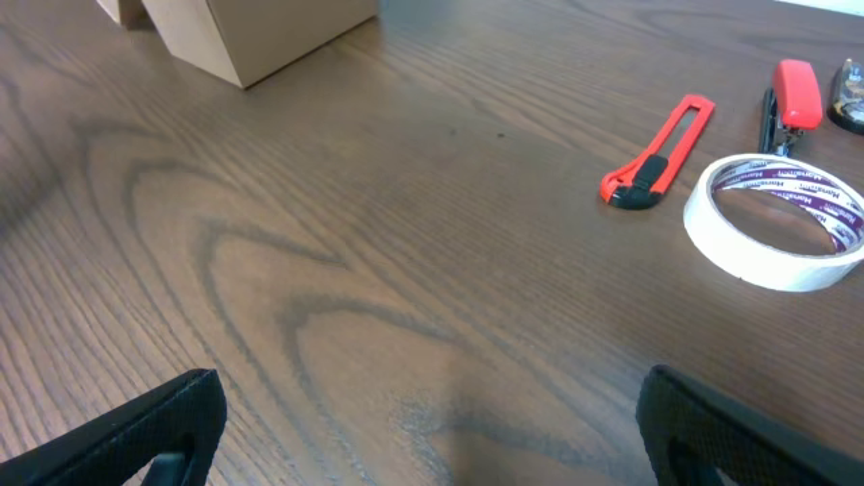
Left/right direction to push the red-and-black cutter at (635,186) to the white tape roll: right.
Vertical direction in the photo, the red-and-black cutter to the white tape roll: down.
